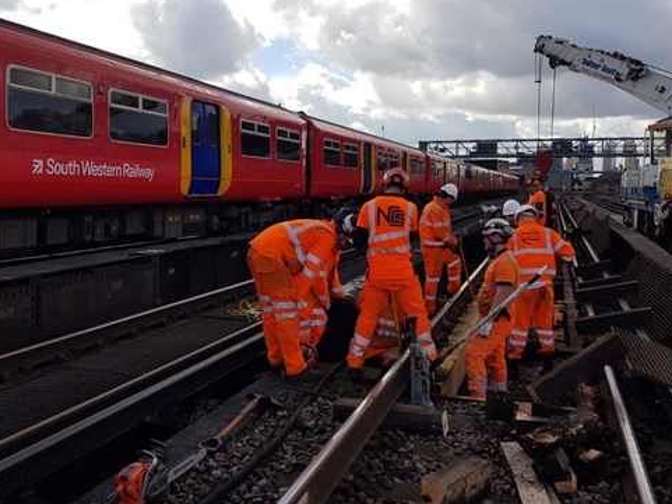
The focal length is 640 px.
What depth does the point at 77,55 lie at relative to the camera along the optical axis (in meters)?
8.09

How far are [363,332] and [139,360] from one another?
215cm

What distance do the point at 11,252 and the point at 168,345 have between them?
310 centimetres

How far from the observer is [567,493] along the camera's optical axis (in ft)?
12.2

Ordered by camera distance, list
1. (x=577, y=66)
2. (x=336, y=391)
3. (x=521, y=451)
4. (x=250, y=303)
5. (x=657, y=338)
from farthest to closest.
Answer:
(x=577, y=66)
(x=250, y=303)
(x=657, y=338)
(x=336, y=391)
(x=521, y=451)

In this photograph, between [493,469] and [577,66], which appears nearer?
[493,469]

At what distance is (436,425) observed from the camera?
4.56 meters

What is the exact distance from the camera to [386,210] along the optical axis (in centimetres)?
571

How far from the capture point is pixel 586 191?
7644 centimetres

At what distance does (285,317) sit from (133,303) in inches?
140

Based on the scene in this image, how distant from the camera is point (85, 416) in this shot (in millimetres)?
4609

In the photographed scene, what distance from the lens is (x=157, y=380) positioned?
17.8 feet

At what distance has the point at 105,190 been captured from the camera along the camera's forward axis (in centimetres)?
865

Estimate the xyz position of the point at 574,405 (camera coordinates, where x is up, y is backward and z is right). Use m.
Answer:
(-1.26, -5.30, 1.96)

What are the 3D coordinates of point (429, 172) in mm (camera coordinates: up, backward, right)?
(3423, -27212, 4016)

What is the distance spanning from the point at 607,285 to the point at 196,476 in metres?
8.00

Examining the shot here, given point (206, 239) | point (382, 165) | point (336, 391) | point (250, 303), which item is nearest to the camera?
point (336, 391)

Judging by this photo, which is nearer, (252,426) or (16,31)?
(252,426)

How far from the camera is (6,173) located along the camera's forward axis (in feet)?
23.2

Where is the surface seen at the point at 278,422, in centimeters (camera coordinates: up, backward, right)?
(-121, -459, -41)

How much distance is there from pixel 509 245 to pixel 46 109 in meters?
5.63

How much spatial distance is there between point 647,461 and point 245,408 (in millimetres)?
2765

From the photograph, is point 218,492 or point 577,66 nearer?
point 218,492
